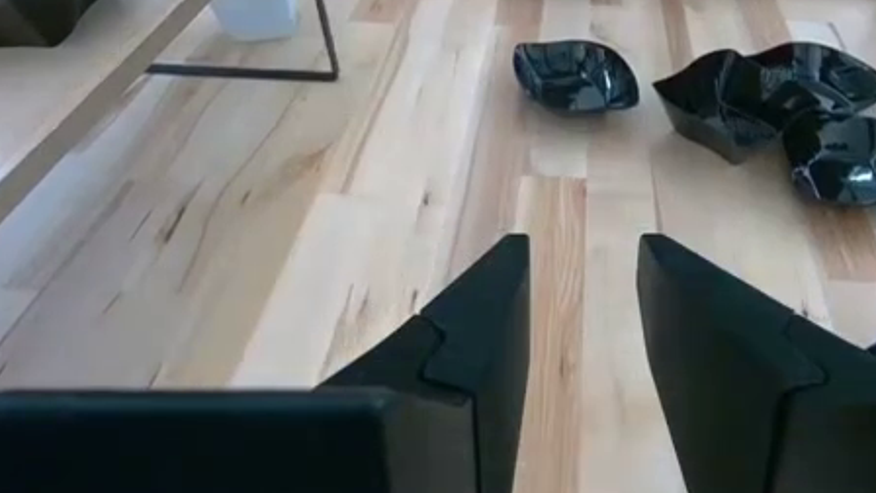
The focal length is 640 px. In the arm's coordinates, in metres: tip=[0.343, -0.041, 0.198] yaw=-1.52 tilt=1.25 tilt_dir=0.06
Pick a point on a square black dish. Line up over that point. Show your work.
Square black dish: at (575, 75)
Going straight down, the gripper lands: below the image
Gap right in the image ≈ 0.016 m
Gap up in the image ≈ 0.336 m
Image right, in the arm's axes = (cos(yaw), sin(yaw)) = (cos(-1.52), sin(-1.52)) = (0.051, -0.999)
Image up, in the arm's axes = (-sin(yaw), cos(yaw)) = (0.999, 0.051)
Move = gap right × image right + gap up × image up = 0.016 × (0.051, -0.999) + 0.336 × (0.999, 0.051) = (0.336, 0.001) m
New position = tip + move = (0.343, -0.041) + (0.336, 0.001) = (0.679, -0.040) m
Length of the move = √(0.336² + 0.001²) = 0.336 m
Lined up to begin with (within 0.02 m)? 0.336 ≥ 0.02, so no
